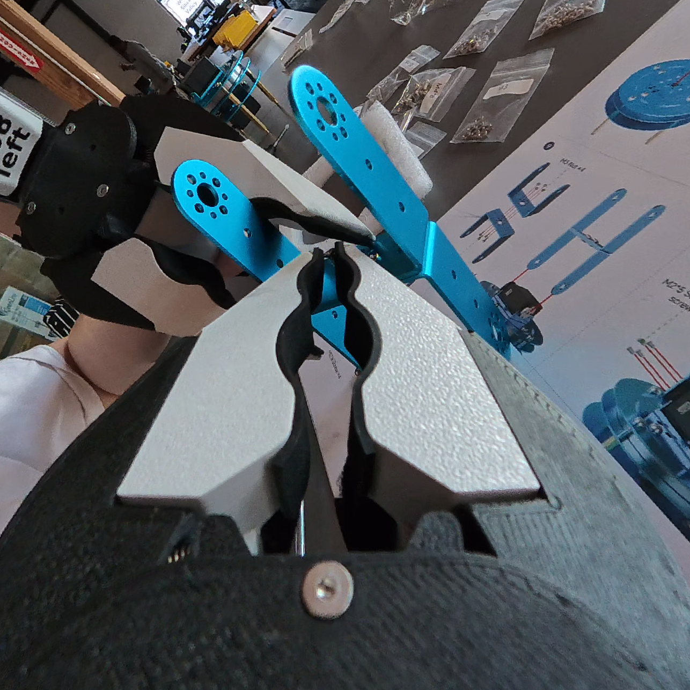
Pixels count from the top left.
Find the distance between the spot at pixel (203, 157) and the camera. (in centimetres) -> 15.9 cm
Where along the depth axis is the bracket at (377, 175), counting from the camera in centimetres? -> 11.9 cm
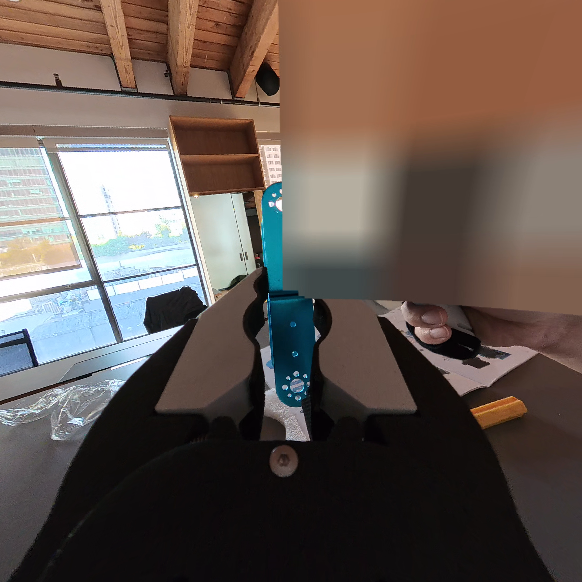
Find the distance between the blue metal bracket at (291, 343) and the camera. (in centimetres) -> 13.7 cm
Where along the depth axis is the spot at pixel (159, 253), counting from the camera in centimetres? -> 328.3 cm
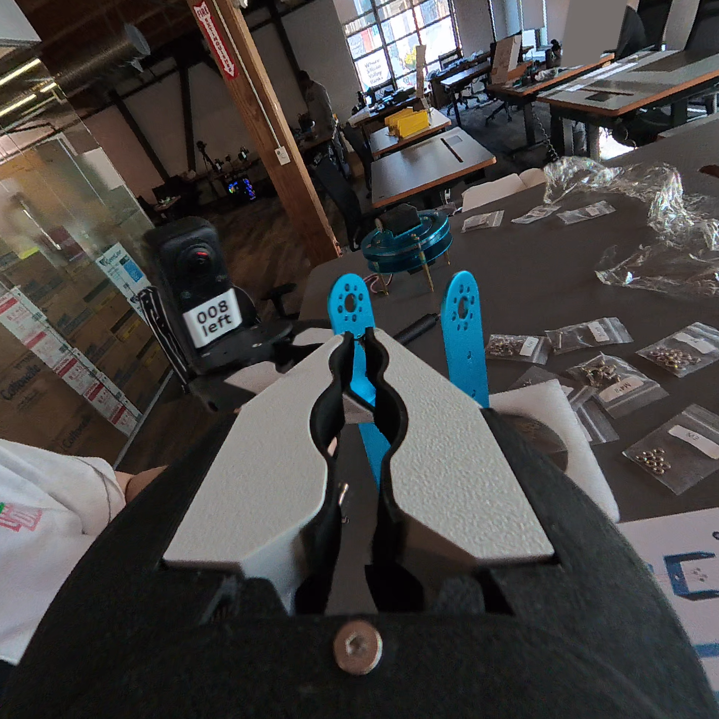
Find the distance between the round blue assembly at (406, 237) and the camera. (in centimetres) -> 51.3 cm
Where along the depth axis is the tabletop at (532, 284), counting from the camera in centimetres? -> 46.5 cm
